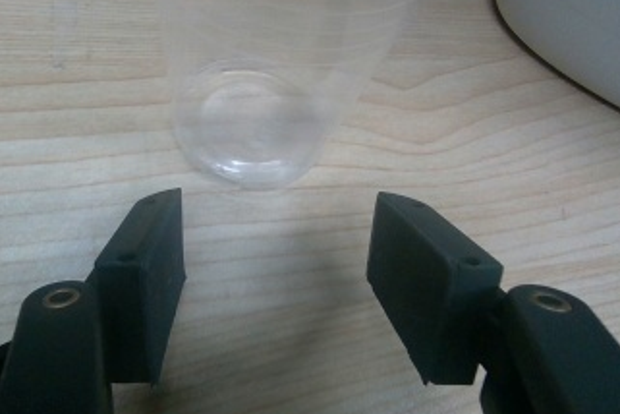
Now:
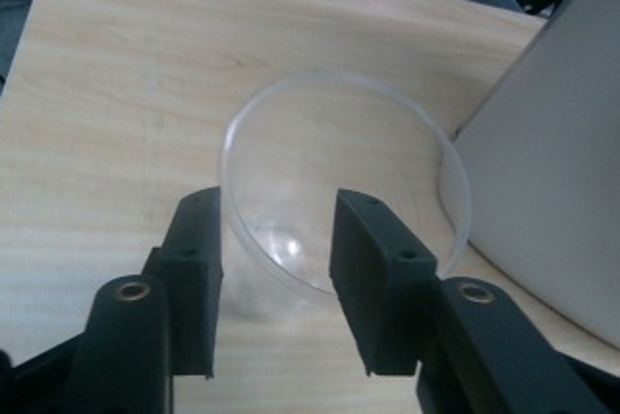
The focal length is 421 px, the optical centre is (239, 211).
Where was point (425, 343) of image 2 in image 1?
on the gripper
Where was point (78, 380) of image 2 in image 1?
on the gripper
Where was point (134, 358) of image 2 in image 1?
on the gripper
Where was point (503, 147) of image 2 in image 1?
out of view
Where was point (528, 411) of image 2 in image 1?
on the gripper
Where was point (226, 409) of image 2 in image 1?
[184, 318]
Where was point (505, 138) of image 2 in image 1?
out of view
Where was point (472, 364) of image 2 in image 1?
on the gripper
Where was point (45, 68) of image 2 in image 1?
out of view
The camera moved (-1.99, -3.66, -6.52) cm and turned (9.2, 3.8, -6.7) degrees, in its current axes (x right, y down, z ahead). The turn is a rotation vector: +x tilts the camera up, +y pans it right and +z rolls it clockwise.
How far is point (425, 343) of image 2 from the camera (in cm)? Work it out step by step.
Match in image 1: it moves with the camera, so can't triangulate
Depth by eye ≈ 7.7 cm
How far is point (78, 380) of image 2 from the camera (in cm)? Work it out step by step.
Match in image 1: it moves with the camera, so can't triangulate
Depth by eye ≈ 5.3 cm
